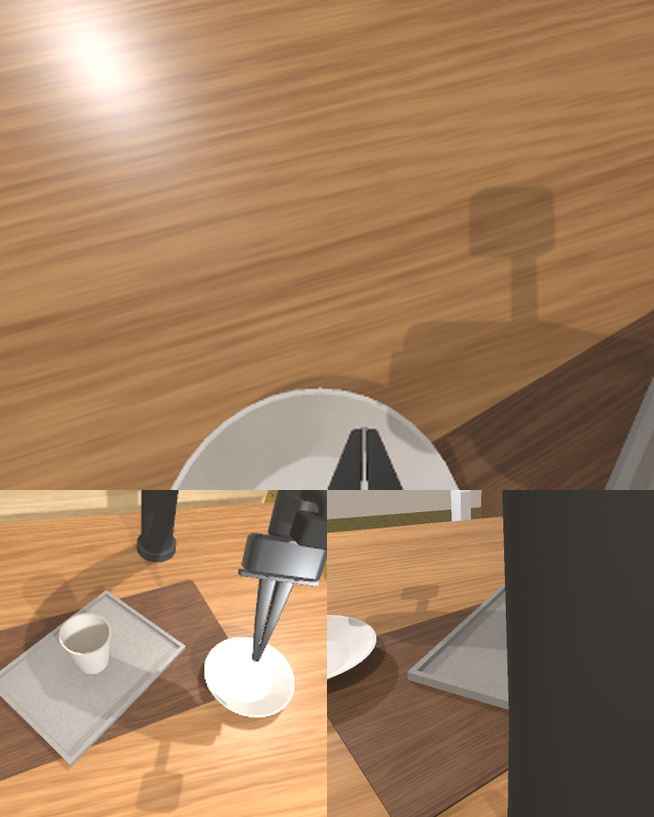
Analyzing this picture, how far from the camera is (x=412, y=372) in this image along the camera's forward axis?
0.999 ft

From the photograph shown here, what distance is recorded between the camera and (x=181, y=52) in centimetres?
43.4

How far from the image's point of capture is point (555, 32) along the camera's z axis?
431 mm

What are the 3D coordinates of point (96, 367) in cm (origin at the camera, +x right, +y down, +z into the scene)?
(-13.5, 7.5, 31.7)

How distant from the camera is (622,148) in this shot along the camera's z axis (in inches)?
14.78

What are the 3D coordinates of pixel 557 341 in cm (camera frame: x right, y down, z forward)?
(14.8, 6.2, 30.8)

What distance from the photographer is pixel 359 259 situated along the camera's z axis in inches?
13.46

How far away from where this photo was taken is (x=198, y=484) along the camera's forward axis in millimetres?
263

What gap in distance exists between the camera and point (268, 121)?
399 mm

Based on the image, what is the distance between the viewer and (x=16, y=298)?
1.119 ft

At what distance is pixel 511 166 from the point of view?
371mm
